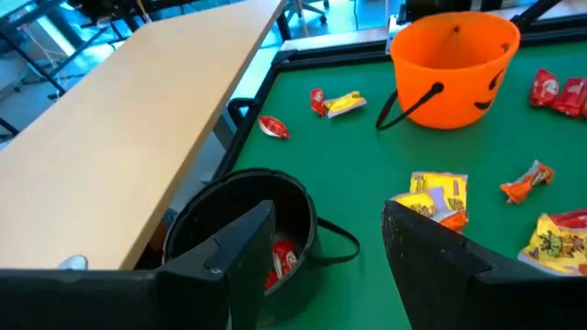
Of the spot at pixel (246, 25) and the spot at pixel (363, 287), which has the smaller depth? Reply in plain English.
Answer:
Going with the spot at pixel (363, 287).
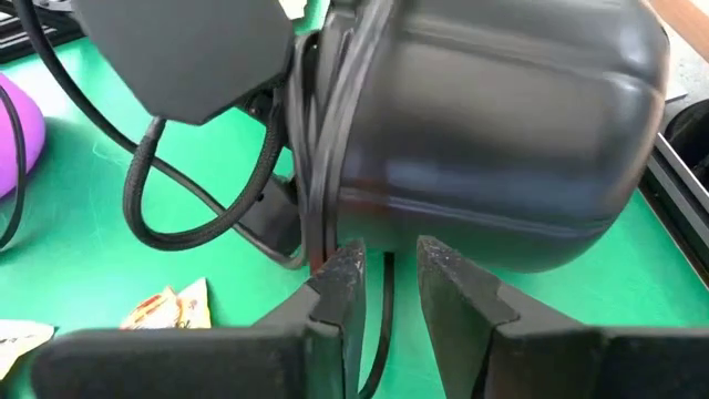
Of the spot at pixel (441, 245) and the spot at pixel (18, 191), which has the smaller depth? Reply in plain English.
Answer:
Going with the spot at pixel (441, 245).
